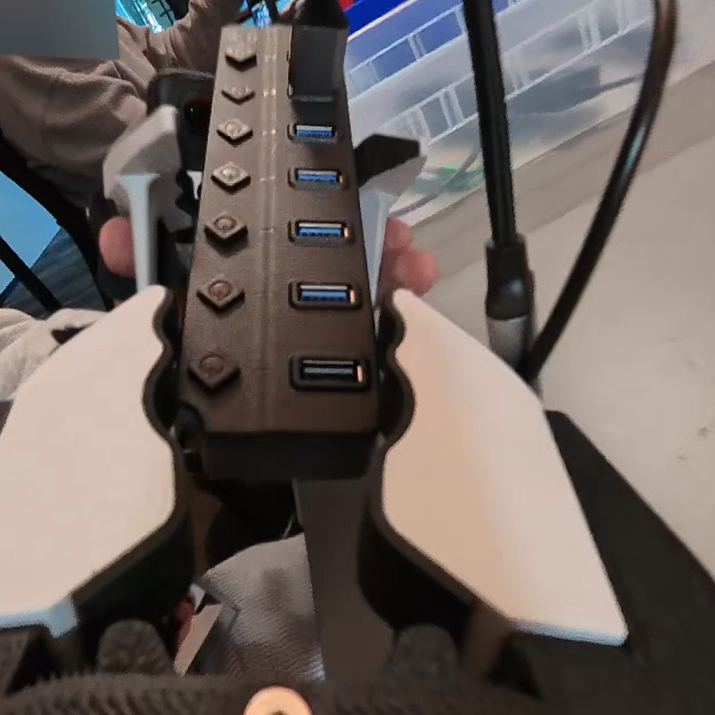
Question: Give the 3D distance separating point (81, 406) and point (666, 365). Use centimetres. No need to be exact.
Answer: 23cm

Question: Distance of point (493, 248) relative to point (569, 248), in centimetres? No need to be exact.
Answer: 22cm

Question: Which one is deeper in the image, point (321, 8) or point (666, 365)?
Answer: point (666, 365)

Question: I need to know: is point (81, 406) over 5.8cm from the camera? Return a boolean.
Answer: true

